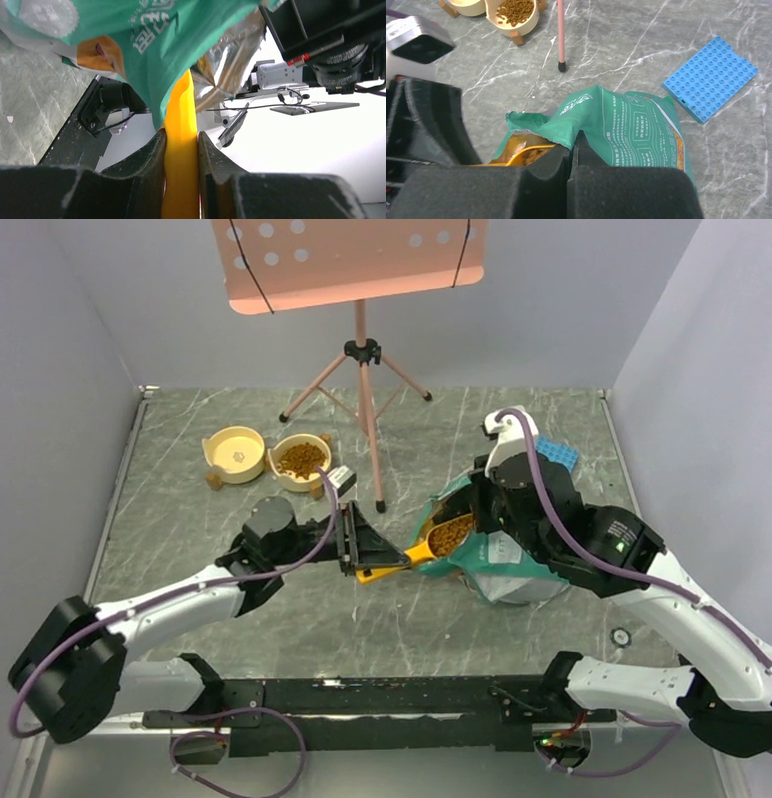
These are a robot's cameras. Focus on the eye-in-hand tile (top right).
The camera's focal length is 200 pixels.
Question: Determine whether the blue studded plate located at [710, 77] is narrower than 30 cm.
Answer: yep

